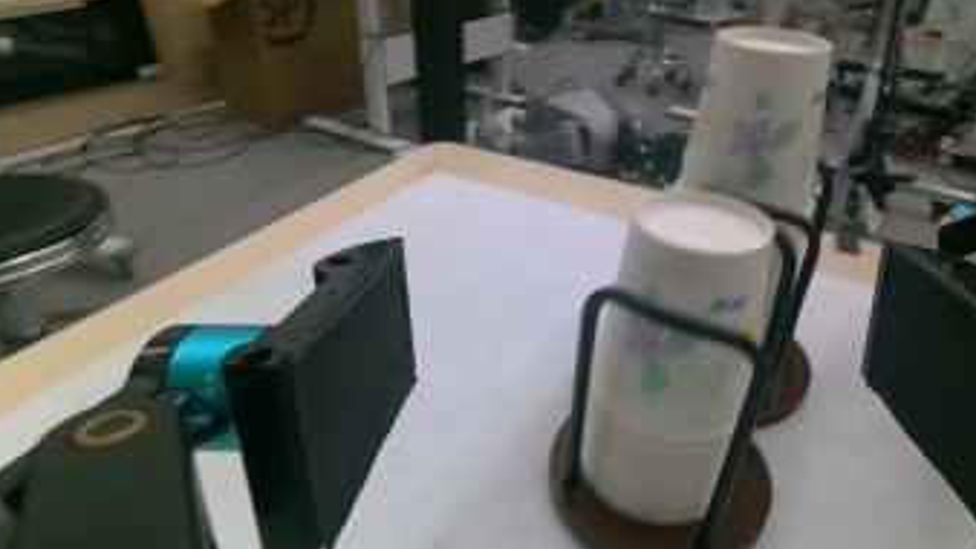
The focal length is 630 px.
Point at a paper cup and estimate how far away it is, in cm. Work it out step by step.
Location: (755, 134)
Edge pixels: (701, 100), (822, 127)
Span in the image = √((822 - 701)² + (127 - 100)²) = 124 px
Physical span ≈ 5.7 cm
Distance from the camera = focal length × physical span / span in the image = 630 × 5.7 / 124 = 29.0 cm
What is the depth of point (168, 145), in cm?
215.2
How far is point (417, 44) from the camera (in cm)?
133.2
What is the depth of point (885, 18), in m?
1.688
